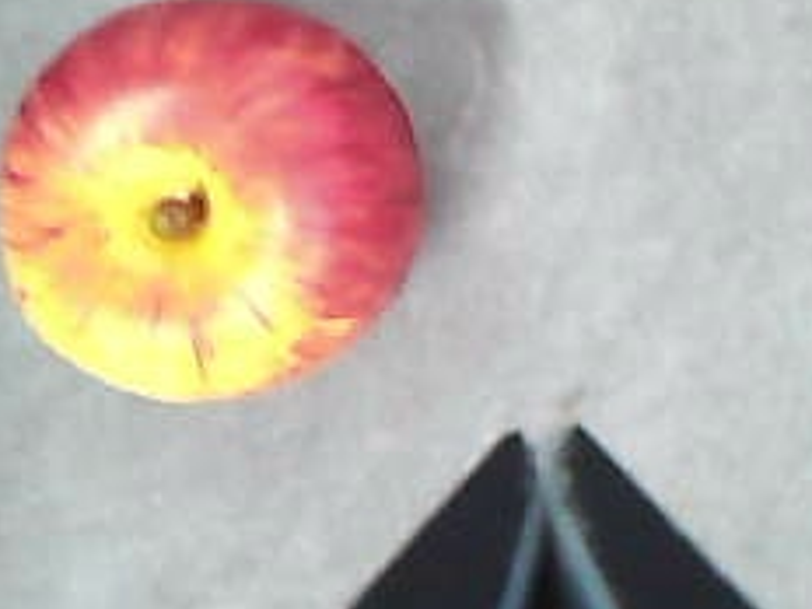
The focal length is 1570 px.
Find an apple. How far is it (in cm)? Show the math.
Location: (211, 187)
Edges: (1, 199), (421, 199)
Apparent size = 421 - 1 = 420 px
True size: about 7.3 cm
Depth = focal length * true size / apparent size = 1570 * 7.3 / 420 = 27.3 cm
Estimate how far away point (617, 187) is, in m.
0.313
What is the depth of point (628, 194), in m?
0.313
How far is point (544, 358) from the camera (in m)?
0.316
